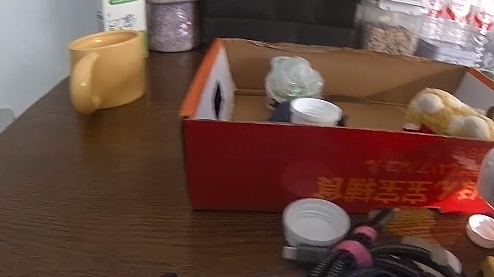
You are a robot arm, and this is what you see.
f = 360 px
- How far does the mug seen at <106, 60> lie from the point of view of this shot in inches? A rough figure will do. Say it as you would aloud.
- thirteen inches
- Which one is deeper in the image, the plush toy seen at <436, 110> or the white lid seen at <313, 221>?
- the plush toy
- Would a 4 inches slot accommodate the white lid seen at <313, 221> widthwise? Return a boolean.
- true
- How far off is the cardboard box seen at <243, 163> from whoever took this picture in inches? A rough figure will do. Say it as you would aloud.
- nine inches
